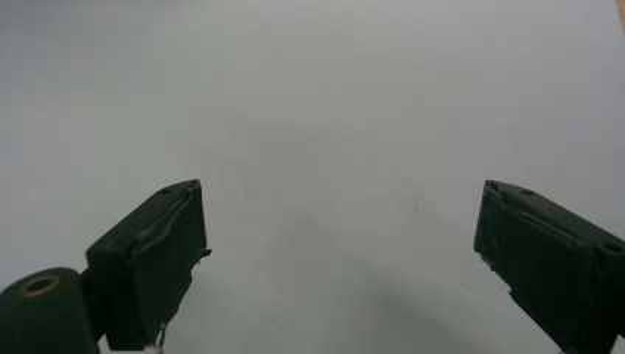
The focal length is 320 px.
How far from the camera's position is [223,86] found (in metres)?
0.186

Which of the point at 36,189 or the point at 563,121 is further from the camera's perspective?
the point at 563,121

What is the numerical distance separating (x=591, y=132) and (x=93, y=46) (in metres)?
0.306

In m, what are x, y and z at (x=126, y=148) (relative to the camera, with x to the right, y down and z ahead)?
(-0.092, -0.014, 0.157)

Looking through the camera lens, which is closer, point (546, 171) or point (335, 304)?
point (335, 304)

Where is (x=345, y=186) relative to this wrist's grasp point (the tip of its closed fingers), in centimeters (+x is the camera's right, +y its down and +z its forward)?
(0.7, -0.2, 4.1)

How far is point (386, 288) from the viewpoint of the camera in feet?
0.418

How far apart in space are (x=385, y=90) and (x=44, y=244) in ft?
0.601

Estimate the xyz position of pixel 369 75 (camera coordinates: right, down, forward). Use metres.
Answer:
(0.036, -0.063, 0.200)

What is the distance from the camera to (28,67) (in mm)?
185

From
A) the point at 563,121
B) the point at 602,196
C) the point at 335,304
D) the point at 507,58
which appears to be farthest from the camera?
the point at 507,58

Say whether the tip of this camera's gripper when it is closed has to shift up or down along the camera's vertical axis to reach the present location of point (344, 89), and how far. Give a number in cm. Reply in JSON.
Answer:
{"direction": "up", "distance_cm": 5.9}

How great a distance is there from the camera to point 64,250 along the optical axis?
0.128 metres

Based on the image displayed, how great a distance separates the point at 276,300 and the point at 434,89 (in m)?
0.154

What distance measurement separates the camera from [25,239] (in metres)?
0.129

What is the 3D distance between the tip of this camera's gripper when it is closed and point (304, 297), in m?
0.043

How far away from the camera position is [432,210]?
0.149 meters

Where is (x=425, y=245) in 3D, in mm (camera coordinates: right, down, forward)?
(49, 30, 139)

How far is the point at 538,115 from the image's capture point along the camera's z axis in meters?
0.191

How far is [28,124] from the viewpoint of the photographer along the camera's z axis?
162 millimetres

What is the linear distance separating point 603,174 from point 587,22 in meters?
0.170

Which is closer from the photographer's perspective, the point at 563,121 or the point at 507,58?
the point at 563,121

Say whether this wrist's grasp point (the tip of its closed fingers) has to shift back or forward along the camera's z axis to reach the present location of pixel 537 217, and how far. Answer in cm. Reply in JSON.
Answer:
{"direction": "back", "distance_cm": 4.2}

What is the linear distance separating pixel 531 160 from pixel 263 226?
14.6cm

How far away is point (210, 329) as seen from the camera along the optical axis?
0.115m

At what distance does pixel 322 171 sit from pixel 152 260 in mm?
100

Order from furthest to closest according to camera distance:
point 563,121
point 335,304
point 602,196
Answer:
point 563,121
point 602,196
point 335,304
